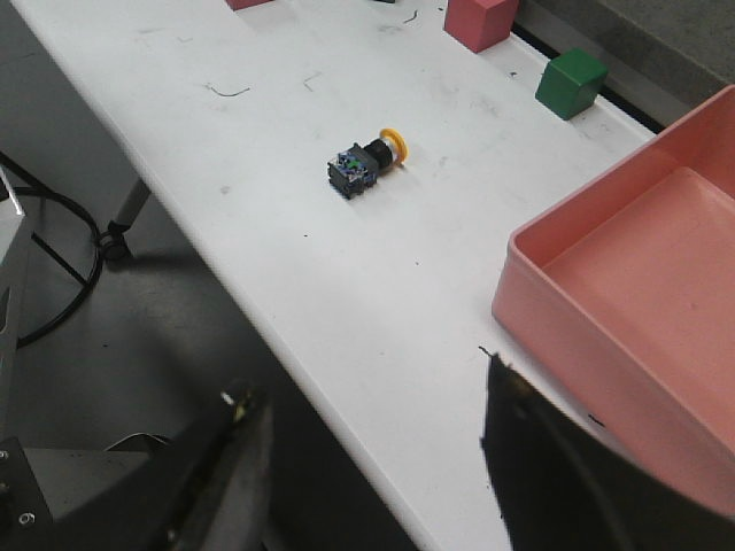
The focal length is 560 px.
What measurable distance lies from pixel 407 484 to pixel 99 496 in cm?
35.8

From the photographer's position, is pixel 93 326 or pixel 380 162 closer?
pixel 380 162

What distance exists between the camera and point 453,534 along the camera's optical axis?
0.387 m

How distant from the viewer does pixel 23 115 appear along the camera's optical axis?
1.559 meters

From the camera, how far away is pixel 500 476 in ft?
0.342

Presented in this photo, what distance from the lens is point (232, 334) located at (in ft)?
4.082

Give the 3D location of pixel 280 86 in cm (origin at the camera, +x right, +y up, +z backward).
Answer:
(-9.3, 19.5, -63.2)

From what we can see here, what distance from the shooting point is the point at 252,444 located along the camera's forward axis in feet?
0.329

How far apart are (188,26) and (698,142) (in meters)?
0.571

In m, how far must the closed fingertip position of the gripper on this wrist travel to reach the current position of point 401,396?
0.333

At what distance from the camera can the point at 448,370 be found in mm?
456

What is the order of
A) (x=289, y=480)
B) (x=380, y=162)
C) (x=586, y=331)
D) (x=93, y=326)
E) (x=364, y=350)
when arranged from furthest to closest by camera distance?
(x=93, y=326) > (x=289, y=480) > (x=380, y=162) > (x=364, y=350) > (x=586, y=331)

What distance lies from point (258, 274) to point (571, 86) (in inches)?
14.96

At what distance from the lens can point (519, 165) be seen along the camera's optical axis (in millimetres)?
588

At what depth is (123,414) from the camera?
1140 millimetres

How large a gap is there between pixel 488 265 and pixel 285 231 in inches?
7.46

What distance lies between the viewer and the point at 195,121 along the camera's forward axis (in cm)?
59.2

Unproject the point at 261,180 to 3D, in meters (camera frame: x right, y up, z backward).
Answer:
(-0.101, 0.080, -0.554)

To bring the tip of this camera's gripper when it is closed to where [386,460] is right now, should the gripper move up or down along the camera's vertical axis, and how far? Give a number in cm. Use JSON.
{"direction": "down", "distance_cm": 11.2}

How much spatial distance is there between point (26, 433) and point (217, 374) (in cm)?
36.9

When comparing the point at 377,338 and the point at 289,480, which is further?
the point at 289,480

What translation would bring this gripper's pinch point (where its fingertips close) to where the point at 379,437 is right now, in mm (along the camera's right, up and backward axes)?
(8, -98, -304)

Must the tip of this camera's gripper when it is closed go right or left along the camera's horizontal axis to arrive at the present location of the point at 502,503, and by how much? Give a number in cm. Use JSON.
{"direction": "right", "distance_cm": 2.2}

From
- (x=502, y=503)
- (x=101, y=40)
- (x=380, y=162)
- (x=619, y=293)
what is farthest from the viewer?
(x=101, y=40)

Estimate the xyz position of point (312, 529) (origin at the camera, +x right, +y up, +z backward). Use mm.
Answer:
(-93, -489, -1041)

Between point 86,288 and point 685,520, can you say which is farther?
point 86,288

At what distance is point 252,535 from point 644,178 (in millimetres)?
529
